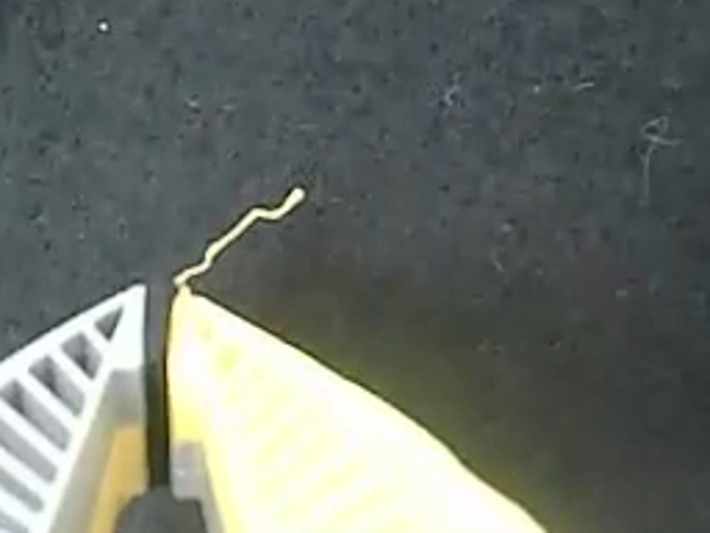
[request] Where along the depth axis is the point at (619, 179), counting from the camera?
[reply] 6.2 in
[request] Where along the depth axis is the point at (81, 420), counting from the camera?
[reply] 4.2 in
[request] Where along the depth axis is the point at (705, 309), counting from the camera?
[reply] 6.2 in
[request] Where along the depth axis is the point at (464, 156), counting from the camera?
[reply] 6.1 in
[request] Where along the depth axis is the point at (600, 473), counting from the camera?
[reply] 6.1 in
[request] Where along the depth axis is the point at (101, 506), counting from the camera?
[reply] 4.2 in
